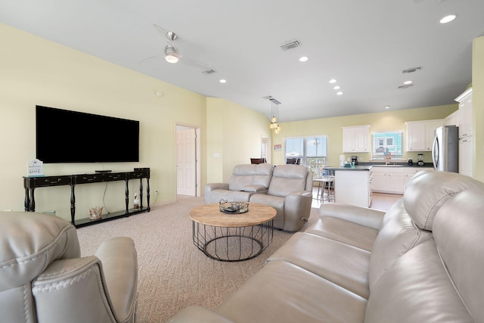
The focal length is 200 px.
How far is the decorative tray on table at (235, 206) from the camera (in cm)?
244.9
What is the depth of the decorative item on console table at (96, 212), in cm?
350.6
